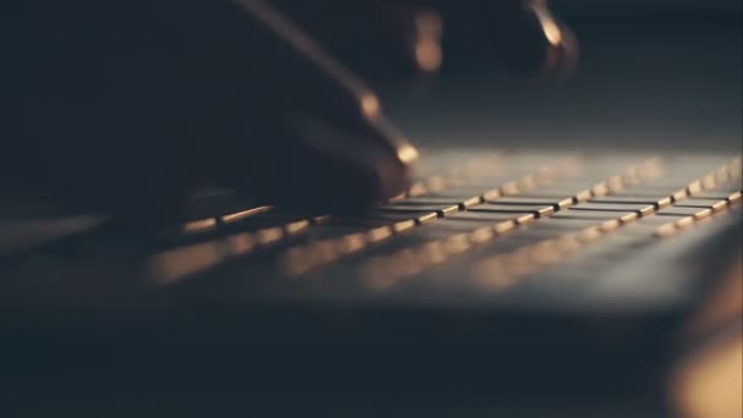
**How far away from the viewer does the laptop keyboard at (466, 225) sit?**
about 34.8 centimetres

